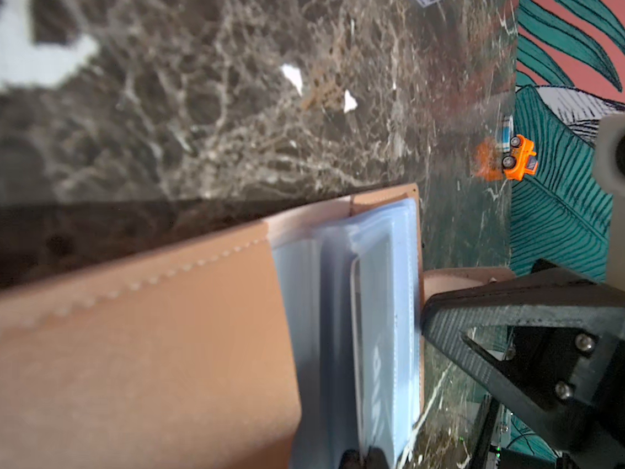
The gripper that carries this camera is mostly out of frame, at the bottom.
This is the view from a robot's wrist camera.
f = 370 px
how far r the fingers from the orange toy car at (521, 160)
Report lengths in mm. around 402 millimeters
